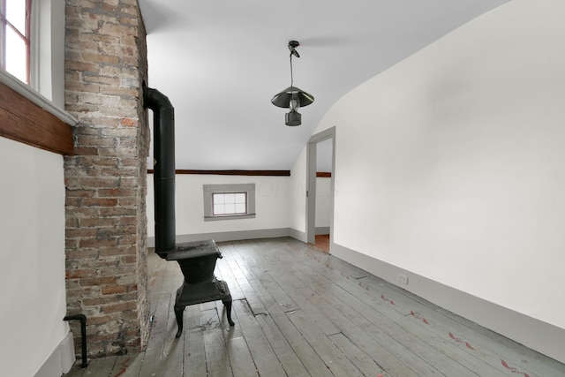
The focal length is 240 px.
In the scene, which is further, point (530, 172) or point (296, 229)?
point (296, 229)

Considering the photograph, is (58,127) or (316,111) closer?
(58,127)

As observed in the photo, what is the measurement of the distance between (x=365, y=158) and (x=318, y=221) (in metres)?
2.85

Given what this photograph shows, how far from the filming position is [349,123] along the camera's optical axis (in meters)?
3.61

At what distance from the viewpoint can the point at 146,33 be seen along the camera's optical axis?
2.14m

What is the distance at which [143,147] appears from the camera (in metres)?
1.92

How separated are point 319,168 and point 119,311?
469 cm

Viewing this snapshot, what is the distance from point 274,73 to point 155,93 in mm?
1525

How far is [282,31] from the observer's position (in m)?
2.20

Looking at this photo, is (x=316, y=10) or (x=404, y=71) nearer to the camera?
(x=316, y=10)

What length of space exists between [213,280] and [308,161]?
308cm

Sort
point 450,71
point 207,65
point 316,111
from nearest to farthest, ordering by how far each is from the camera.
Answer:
point 450,71 → point 207,65 → point 316,111

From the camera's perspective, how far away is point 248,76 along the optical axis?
9.68 ft

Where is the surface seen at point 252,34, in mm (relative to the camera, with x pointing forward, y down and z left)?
(2234, -1447, 279)

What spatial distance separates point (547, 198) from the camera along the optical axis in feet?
5.51

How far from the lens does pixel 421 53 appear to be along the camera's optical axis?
8.30 feet

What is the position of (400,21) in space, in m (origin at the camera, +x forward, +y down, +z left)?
(2.11, -1.48, -1.05)

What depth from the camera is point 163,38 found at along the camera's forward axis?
223 cm

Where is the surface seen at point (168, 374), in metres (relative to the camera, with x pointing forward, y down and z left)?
(1.53, 1.20, 0.74)

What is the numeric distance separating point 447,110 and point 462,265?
1.47 metres

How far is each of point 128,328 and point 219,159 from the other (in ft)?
11.0

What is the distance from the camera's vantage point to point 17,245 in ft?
3.65

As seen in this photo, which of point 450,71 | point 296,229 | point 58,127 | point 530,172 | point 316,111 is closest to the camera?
point 58,127
